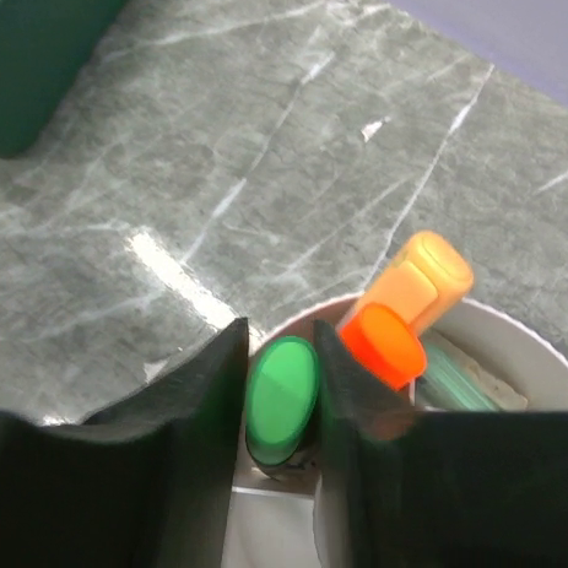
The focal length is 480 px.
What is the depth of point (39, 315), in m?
0.28
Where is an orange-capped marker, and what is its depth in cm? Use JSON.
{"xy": [377, 335], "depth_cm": 14.1}
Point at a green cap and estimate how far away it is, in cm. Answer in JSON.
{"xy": [284, 378], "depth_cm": 12.2}
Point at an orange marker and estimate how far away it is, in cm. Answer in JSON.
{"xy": [428, 276], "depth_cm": 14.3}
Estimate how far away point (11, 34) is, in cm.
26.4
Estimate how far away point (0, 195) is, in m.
0.31
